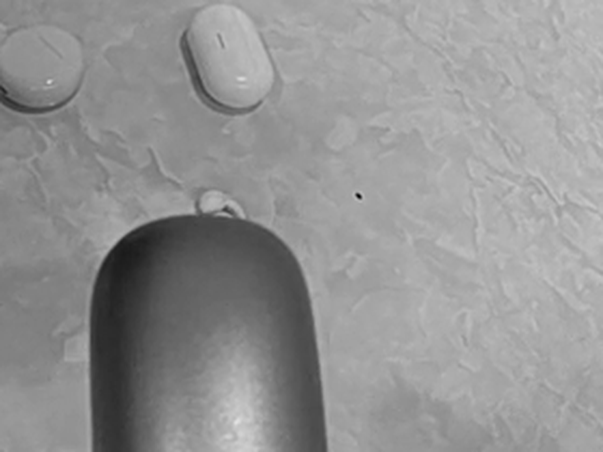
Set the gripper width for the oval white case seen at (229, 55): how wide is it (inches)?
1.7 inches

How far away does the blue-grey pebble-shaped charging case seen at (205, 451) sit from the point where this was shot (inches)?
2.8 inches

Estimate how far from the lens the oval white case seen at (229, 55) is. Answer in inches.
15.3 inches

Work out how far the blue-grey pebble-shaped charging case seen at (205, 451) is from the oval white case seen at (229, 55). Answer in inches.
13.1 inches

